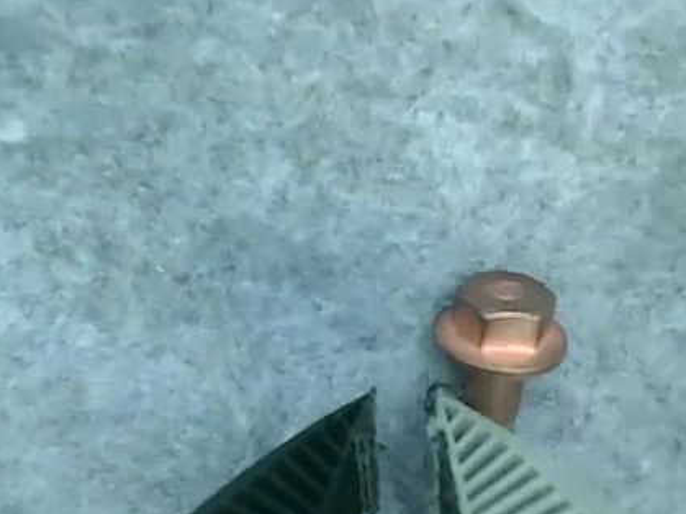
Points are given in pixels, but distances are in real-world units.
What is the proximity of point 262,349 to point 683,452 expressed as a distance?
0.249 feet

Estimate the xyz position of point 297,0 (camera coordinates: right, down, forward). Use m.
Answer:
(-0.006, -0.036, 0.108)

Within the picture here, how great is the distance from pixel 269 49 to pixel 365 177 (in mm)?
23

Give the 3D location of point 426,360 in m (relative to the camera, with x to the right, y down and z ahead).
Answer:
(0.014, 0.018, 0.124)

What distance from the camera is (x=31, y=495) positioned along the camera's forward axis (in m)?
0.140

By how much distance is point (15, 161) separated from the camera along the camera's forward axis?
0.391 ft

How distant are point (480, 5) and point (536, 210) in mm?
31

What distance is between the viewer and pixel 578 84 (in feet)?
0.351

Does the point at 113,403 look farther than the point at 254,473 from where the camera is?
Yes

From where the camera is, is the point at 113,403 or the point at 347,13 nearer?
the point at 347,13

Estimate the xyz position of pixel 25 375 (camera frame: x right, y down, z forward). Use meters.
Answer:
(-0.055, 0.021, 0.131)

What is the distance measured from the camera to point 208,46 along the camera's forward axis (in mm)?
111

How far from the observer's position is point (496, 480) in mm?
102

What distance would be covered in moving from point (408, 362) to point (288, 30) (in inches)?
2.18

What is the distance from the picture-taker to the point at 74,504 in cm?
14.0

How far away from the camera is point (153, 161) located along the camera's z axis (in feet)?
0.384

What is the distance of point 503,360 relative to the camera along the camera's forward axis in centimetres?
10.5

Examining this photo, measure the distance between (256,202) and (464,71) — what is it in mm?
37

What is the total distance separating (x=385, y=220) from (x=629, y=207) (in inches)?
1.49

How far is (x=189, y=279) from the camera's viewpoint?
12.3 centimetres
